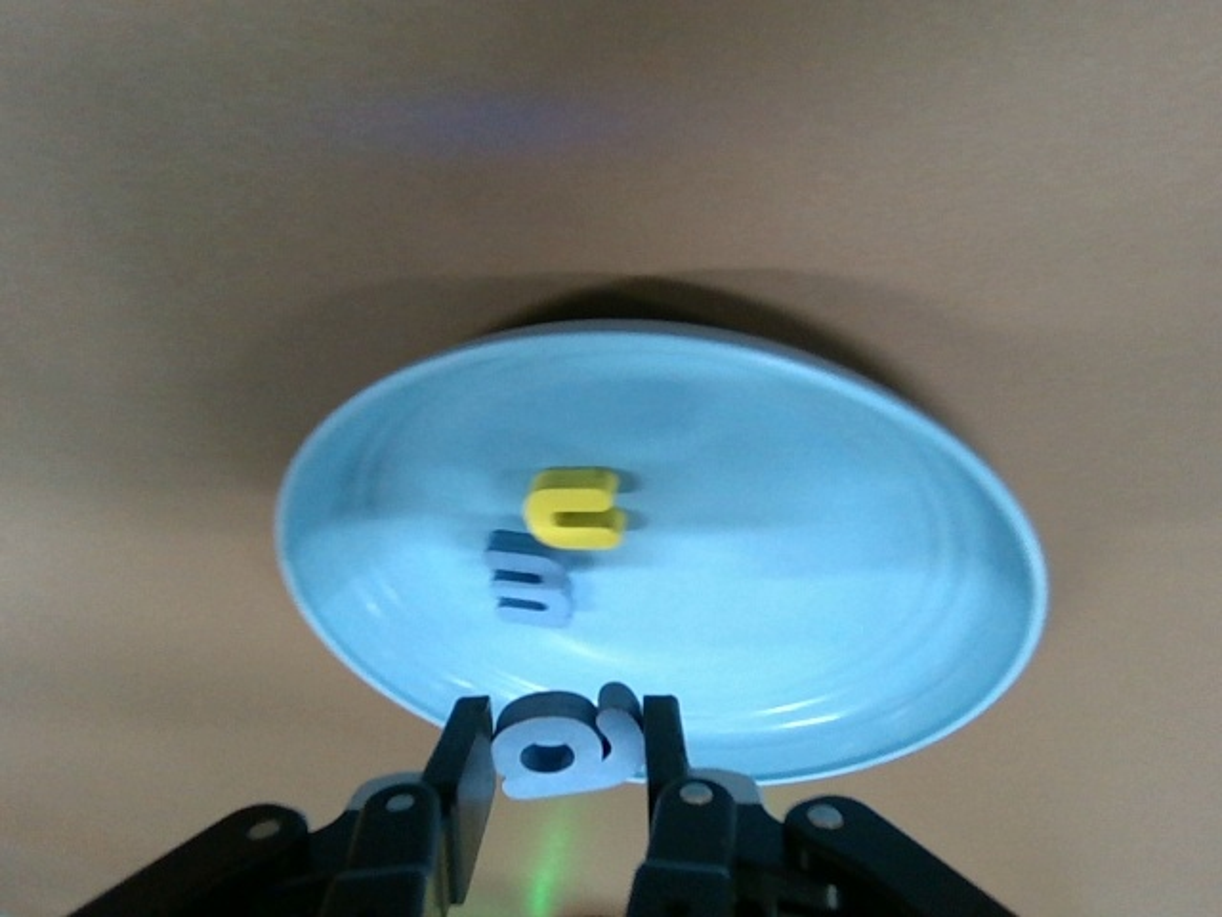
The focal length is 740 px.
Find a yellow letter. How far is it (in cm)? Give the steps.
Location: (575, 511)
Edges: (524, 509), (621, 509)
Apparent size = 621 - 524 = 97 px
Real size: about 2.5 cm
Depth = focal length * real size / apparent size = 740 * 2.5 / 97 = 19.1 cm
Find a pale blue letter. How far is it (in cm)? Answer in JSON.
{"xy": [566, 744], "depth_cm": 15.1}
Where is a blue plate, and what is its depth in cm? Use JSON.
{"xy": [823, 554], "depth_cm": 19.6}
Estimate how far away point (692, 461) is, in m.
0.177
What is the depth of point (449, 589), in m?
0.225
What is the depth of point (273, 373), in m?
0.182
